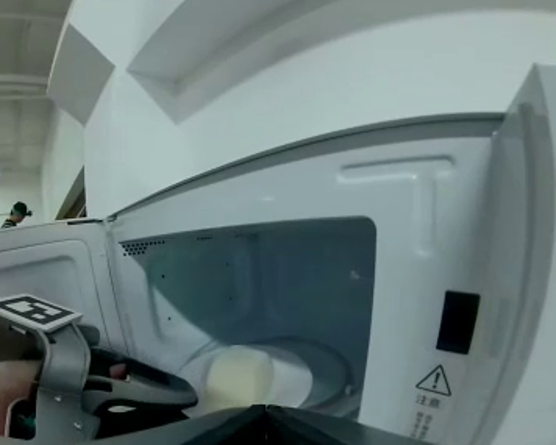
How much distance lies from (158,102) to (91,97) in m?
0.281

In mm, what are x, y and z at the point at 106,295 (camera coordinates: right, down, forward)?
(-201, 75, 230)

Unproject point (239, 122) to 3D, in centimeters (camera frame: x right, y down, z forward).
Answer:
(-8.3, -22.6, 53.3)

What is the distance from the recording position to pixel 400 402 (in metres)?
0.071

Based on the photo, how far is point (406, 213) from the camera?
78mm

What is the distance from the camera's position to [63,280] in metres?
0.202

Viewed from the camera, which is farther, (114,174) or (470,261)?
(114,174)

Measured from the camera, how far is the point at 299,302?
0.389m

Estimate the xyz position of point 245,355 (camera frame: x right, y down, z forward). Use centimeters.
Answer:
(-3.4, 13.6, 21.7)

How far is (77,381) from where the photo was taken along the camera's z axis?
0.099m

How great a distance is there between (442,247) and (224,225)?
0.106 metres

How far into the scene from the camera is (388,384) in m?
0.076

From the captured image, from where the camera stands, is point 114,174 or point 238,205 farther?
point 114,174

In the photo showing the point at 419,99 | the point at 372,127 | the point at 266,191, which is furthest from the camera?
the point at 419,99

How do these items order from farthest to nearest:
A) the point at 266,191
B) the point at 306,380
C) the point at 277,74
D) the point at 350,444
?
the point at 277,74
the point at 306,380
the point at 266,191
the point at 350,444

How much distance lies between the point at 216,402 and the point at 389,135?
0.239 meters

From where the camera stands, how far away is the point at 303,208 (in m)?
0.103

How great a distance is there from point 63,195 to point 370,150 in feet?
7.381

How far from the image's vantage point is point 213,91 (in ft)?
1.929

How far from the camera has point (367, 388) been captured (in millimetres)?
82

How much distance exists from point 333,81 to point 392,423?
470 mm

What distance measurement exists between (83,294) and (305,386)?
268 mm
